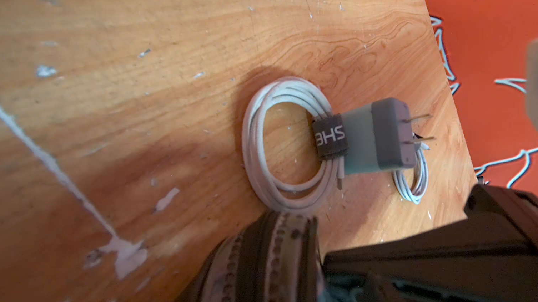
In a top-to-bottom list of what's in the photo, would the pouch located at 267,289 be placed after the grey-teal adapter located at 380,136?
A) yes B) no
=> A
If objects in the photo were listed from top to bottom, which of the pouch located at 267,289 or the grey-teal adapter located at 380,136 would come earlier?
A) the grey-teal adapter B) the pouch
=> A
If the pouch located at 267,289 tows the grey-teal adapter located at 380,136 behind it, which way is the pair heading in the image, right or left?
A) right B) left
=> B
Suppose someone stood far beyond both objects, looking straight back toward the camera. Which would be nearer to them, the grey-teal adapter located at 380,136 or the pouch located at 267,289?
A) the grey-teal adapter B) the pouch
=> A
To pass between the pouch located at 267,289 and the grey-teal adapter located at 380,136 without going around either, which side of the pouch located at 267,289 should the fingers skim past, right or left?
A) right B) left
=> A
